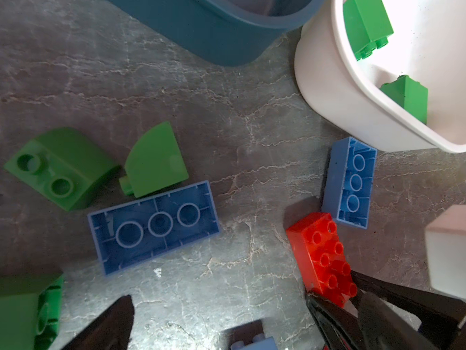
In this wrist-cam shot, is the white tub at (443, 8) right of the fingers? Reply YES or NO.
YES.

What side-to-side motion aligns the claw with the blue brick at (145, 228) in m?
0.055m to the left.

